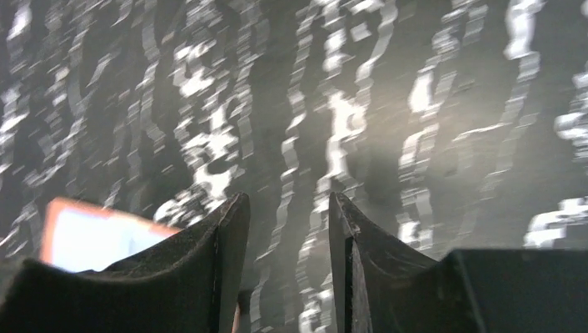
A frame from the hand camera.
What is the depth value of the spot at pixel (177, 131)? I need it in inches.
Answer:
Its depth is about 12.0 in.
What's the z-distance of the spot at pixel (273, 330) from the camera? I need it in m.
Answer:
It's roughly 0.290 m from the lens.
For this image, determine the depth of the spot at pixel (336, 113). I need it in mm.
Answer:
I'd say 271 mm.
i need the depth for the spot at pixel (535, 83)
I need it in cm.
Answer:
It's roughly 23.7 cm from the lens.
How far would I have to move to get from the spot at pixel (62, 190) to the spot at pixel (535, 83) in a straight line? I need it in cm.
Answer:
Estimated: 39.6 cm.
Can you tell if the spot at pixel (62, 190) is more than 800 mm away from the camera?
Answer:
no
